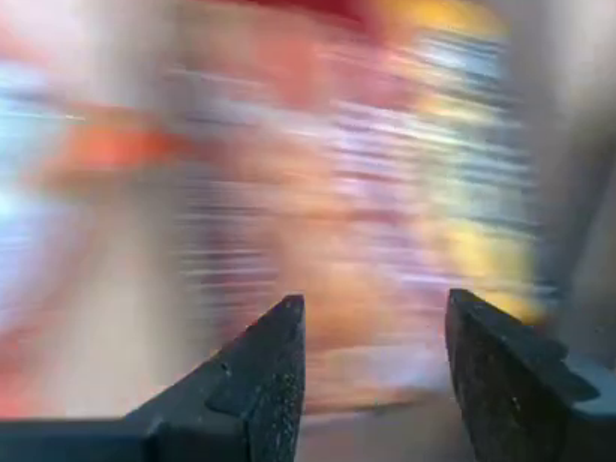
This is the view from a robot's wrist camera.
### How far into the scene is the surface at (588,125), counting from the camera (mm)?
I'd say 252 mm.

### Find the real distance, not the image one, between the surface at (556,9) and the surface at (387,159). (Unit: mm)
It's about 125 mm.

### Say how far the surface at (588,125) is from the surface at (387,410). (Unit: mm)
183 mm

### Compute the depth of the surface at (387,159) in camera coordinates. (Unit: mm)
Roughly 224 mm.

